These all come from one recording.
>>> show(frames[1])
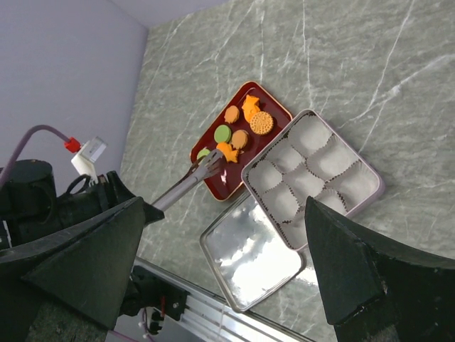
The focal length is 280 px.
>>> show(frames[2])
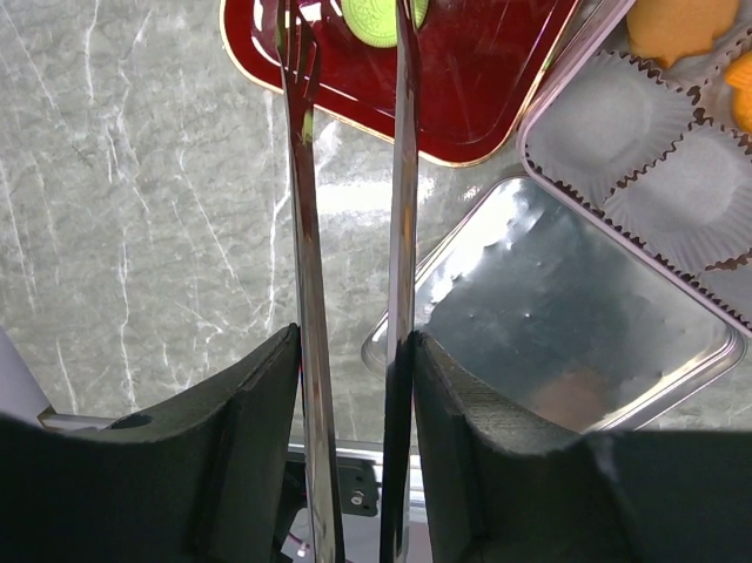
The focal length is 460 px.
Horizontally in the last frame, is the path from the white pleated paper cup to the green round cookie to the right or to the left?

left

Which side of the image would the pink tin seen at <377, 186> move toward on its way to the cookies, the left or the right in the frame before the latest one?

left

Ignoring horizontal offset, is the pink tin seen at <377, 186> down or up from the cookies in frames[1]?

down

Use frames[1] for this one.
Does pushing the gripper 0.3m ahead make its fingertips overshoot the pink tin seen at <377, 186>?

yes

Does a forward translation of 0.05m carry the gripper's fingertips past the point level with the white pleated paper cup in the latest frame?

no

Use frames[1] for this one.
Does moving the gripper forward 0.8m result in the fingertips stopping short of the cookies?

no

